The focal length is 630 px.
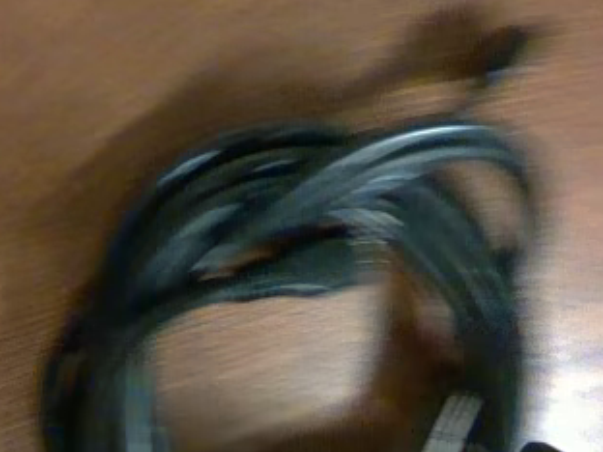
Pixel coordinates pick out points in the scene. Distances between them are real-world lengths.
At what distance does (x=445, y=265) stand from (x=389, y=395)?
0.131 ft

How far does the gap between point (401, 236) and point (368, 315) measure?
0.079 feet

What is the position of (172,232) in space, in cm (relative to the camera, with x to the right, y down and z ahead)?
(-3.0, 0.2, 14.3)

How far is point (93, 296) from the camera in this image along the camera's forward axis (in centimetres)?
14.5

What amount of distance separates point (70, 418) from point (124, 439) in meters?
0.014

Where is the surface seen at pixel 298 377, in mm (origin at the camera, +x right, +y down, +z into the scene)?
(-1, 41, 169)

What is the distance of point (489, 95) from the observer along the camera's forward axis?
0.634ft

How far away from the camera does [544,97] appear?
201 mm

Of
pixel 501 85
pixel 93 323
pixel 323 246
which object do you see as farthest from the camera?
pixel 501 85

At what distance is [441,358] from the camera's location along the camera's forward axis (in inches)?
7.34

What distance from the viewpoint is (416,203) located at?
0.560ft

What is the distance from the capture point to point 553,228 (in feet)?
0.663

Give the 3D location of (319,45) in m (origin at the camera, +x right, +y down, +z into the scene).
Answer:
(0.004, -0.048, 0.173)

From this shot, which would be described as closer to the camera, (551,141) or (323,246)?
(323,246)

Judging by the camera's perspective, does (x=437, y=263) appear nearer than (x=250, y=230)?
No

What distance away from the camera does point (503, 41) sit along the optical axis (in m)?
0.195

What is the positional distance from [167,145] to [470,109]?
3.55 inches

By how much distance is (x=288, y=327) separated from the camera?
0.168 metres

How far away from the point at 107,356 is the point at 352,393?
0.234 ft

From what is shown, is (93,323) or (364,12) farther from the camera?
(364,12)

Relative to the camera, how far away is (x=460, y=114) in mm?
189

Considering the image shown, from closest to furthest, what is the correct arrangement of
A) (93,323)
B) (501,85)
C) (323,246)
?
1. (93,323)
2. (323,246)
3. (501,85)
